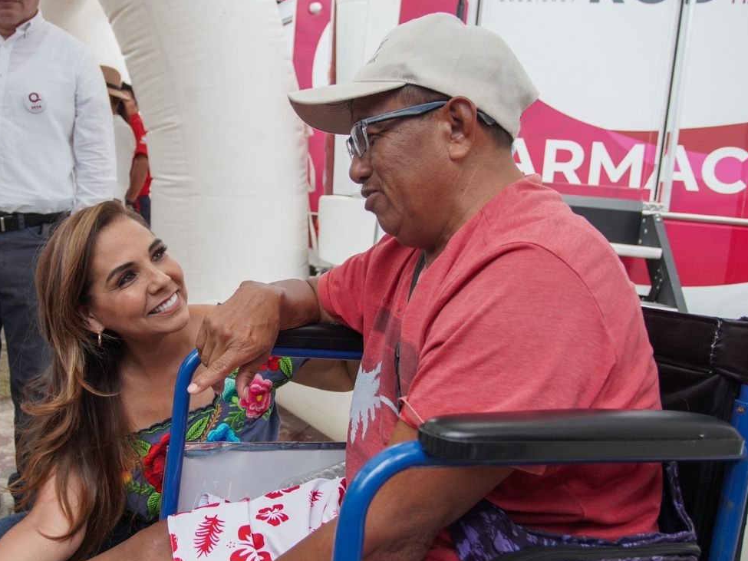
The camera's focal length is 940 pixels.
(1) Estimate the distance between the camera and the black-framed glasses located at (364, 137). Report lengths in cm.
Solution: 114.2
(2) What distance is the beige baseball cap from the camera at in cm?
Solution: 108.4
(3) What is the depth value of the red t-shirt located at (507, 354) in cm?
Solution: 95.7
